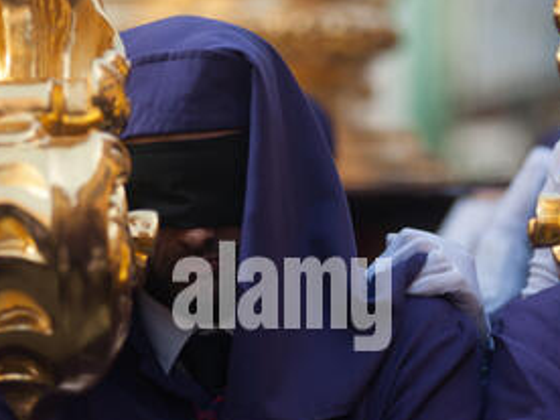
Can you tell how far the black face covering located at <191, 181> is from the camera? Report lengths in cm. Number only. 162.9
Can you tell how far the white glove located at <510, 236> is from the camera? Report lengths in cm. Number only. 216.5
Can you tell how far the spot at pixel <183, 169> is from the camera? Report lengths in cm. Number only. 162.7
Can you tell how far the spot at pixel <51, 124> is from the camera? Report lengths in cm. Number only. 134.7
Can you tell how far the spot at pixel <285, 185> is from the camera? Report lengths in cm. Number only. 162.8
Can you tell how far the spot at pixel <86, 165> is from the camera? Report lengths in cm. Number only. 131.6
